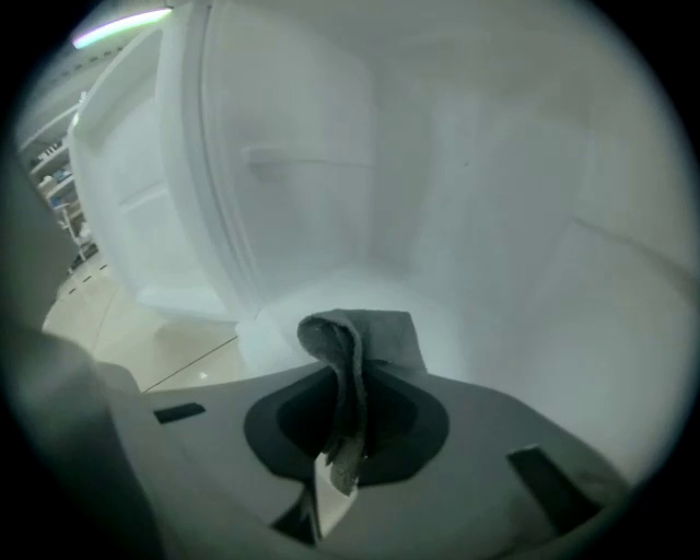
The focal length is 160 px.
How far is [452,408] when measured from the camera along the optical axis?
0.047m

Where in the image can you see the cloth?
(366,337)

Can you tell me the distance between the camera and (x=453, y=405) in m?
0.049

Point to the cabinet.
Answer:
(493, 218)

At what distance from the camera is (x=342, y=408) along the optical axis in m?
0.088

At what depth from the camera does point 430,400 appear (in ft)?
0.180
